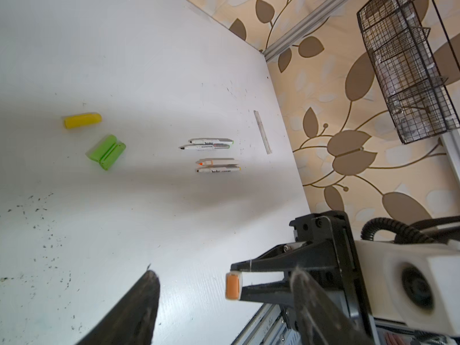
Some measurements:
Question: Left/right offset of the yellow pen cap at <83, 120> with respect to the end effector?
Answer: Left: 179 millimeters.

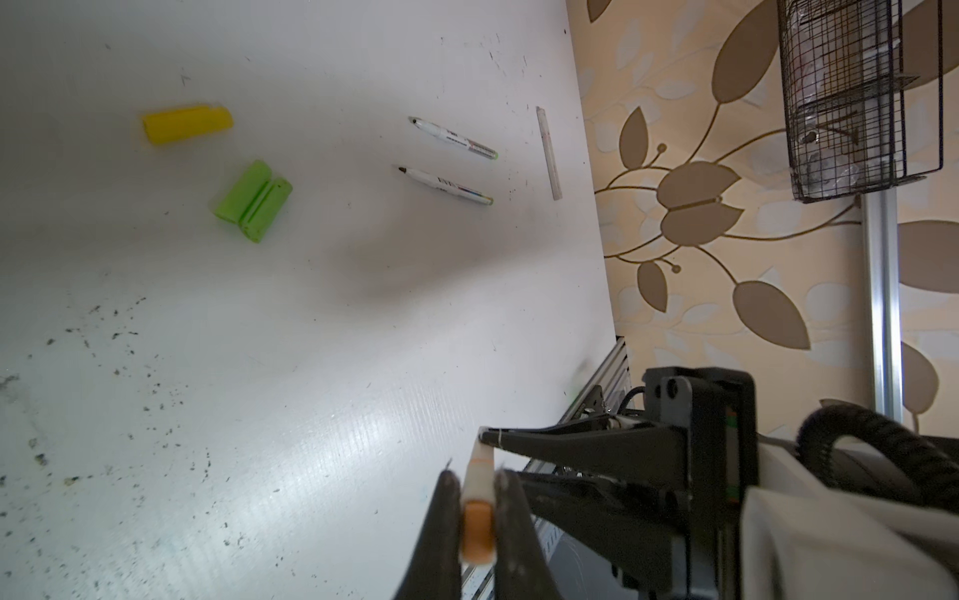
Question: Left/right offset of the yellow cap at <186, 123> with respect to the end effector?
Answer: Left: 155 millimeters.

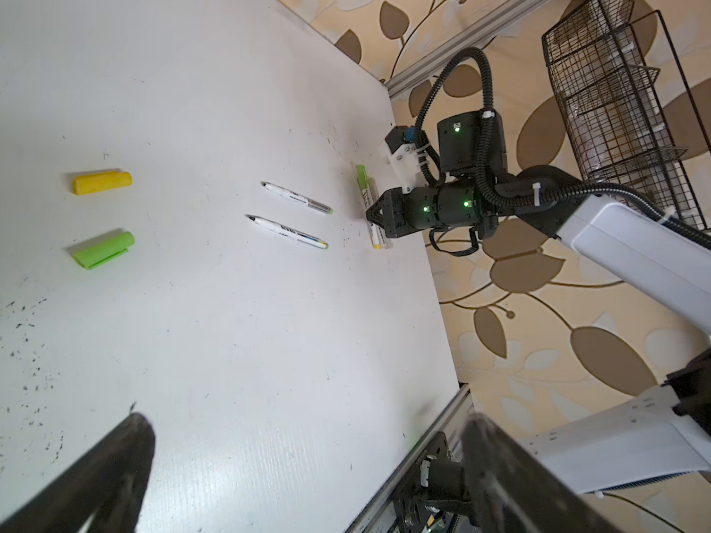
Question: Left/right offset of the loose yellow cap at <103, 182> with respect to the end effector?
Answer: Left: 158 millimeters.

